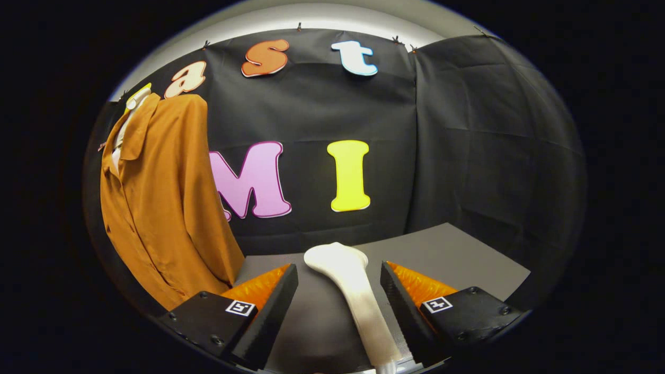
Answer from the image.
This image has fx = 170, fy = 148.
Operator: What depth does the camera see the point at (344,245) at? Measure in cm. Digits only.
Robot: 77.5
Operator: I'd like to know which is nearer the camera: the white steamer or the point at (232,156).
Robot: white steamer
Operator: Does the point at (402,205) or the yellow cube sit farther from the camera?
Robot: Yellow cube not visible
